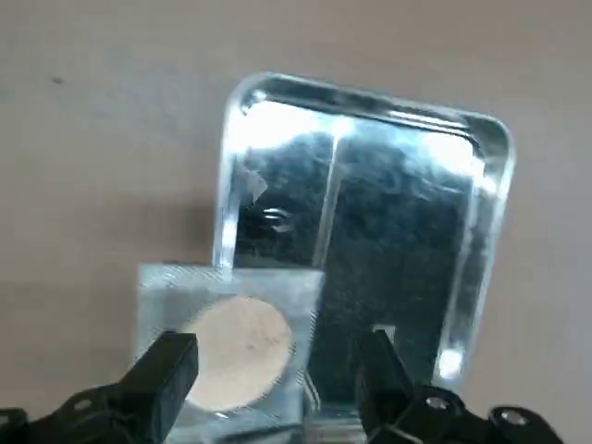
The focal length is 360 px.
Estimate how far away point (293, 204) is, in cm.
25.5
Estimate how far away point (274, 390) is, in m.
0.268
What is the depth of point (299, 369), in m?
0.274
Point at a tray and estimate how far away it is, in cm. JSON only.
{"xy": [376, 190], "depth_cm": 26.5}
